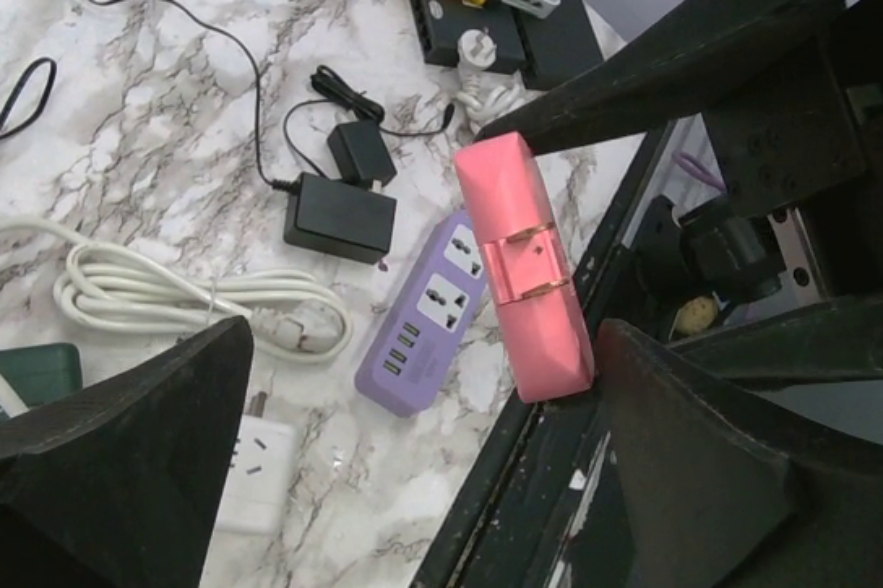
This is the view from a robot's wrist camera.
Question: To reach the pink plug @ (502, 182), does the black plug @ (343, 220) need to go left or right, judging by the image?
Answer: right

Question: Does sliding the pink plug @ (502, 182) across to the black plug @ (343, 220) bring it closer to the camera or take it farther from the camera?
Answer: farther

